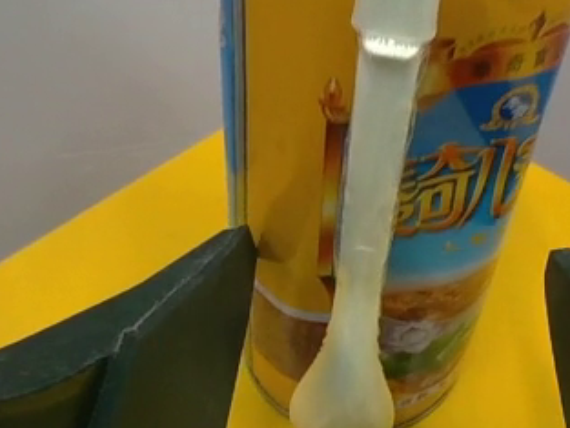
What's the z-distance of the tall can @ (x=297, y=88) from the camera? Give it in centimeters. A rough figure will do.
12 centimeters
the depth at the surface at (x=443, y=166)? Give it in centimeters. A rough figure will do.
13 centimeters
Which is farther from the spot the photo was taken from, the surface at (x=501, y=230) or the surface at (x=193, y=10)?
the surface at (x=193, y=10)
